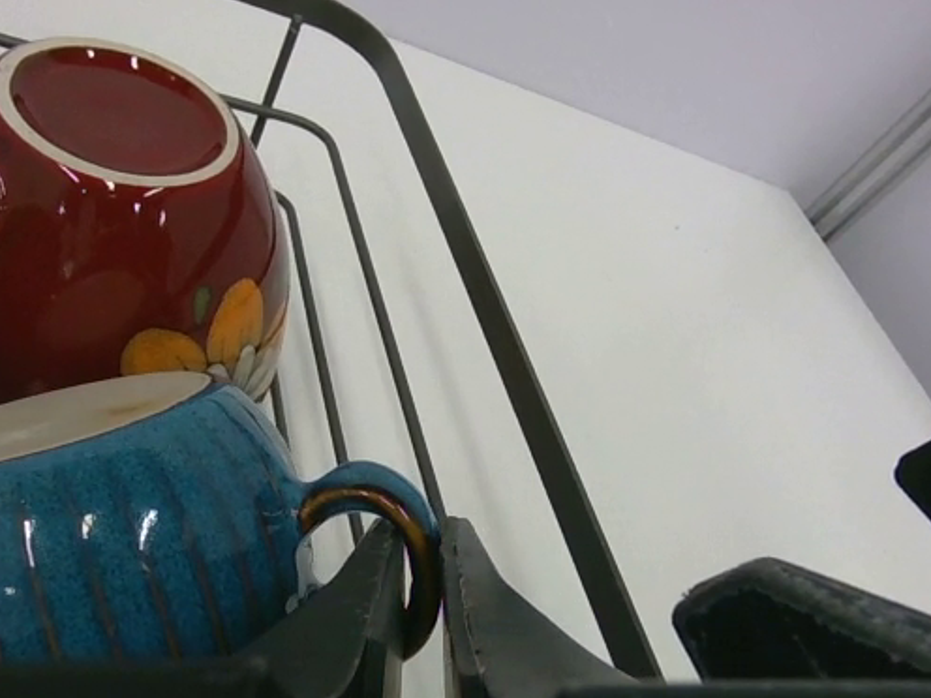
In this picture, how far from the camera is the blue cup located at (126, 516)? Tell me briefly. 4.4 inches or so.
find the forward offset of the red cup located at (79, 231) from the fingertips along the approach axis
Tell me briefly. 1.8 inches along the approach axis.
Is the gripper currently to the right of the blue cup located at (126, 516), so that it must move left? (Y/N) Y
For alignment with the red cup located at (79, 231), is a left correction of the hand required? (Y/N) Y
